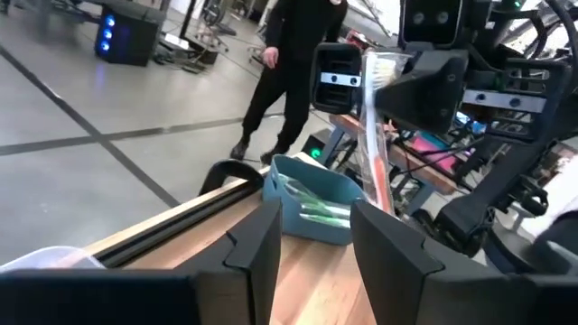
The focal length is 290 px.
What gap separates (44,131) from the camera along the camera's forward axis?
5.491 ft

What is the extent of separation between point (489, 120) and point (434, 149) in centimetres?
155.9

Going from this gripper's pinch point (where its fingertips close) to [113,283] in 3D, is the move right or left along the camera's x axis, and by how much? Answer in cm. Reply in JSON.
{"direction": "left", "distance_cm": 3.1}

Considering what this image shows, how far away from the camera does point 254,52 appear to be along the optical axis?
584.1cm

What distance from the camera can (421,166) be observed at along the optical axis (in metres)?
1.48

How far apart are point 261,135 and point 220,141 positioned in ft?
1.94

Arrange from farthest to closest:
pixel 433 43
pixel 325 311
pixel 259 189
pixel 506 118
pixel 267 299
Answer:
pixel 259 189 → pixel 325 311 → pixel 433 43 → pixel 506 118 → pixel 267 299

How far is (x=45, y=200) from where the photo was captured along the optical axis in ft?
4.31

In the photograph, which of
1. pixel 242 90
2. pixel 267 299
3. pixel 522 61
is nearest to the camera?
pixel 267 299

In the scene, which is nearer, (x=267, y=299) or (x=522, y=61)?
(x=267, y=299)

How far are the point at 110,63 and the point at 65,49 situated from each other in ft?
1.18

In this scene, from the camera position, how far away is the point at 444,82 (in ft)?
0.68

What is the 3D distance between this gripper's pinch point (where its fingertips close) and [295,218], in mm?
365

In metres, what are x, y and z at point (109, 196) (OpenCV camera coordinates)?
(-0.942, 0.163, 1.509)

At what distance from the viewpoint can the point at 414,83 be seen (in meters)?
0.19

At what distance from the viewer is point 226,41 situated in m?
5.60

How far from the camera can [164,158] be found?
6.606ft

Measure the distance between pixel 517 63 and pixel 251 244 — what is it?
0.23 metres

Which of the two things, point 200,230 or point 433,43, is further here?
point 200,230

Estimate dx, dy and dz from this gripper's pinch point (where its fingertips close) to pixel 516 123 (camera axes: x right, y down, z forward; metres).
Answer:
(0.153, -0.049, 0.100)

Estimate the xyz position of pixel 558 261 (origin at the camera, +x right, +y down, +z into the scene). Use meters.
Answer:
(1.678, 0.604, 1.814)

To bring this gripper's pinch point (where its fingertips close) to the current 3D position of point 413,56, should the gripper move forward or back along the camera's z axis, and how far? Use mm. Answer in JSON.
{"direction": "forward", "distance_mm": 126}

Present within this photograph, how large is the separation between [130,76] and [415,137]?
8.746 feet

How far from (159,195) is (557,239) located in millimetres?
2660

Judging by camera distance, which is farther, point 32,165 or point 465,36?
point 32,165

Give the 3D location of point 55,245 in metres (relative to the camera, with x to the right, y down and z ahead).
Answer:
(-0.955, 0.325, 1.173)

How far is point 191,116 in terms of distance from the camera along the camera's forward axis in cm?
273.3
